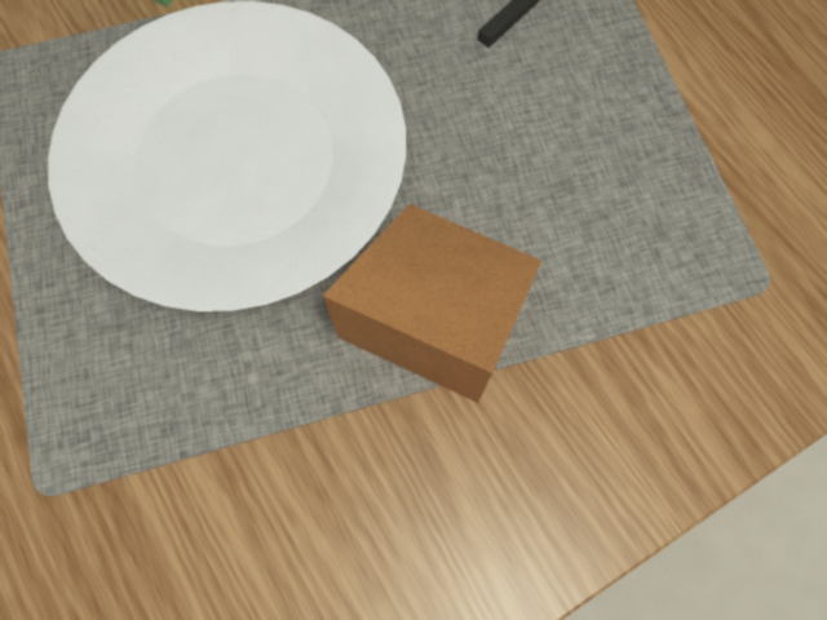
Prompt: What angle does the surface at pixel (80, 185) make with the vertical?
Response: 72°.

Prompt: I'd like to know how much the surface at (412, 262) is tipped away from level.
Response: 37°.

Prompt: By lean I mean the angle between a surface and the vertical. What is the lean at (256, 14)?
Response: 72°.

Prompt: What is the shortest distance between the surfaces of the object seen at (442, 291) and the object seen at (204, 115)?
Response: 0.5 cm.

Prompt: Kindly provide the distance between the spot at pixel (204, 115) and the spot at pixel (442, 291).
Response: 20.1 cm.

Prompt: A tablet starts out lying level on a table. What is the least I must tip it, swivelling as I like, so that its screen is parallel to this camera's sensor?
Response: 19°.

